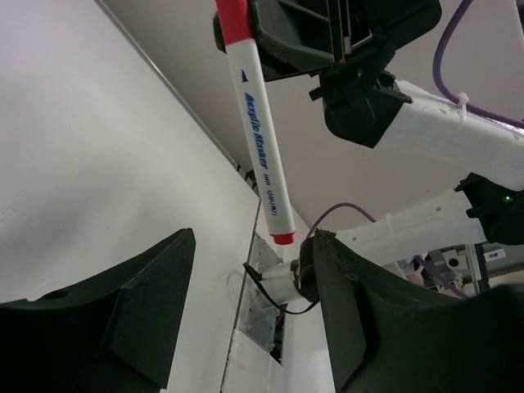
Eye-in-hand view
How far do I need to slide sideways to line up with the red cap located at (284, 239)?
1.6 cm to the right
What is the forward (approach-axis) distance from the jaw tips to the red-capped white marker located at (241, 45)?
4.8 cm
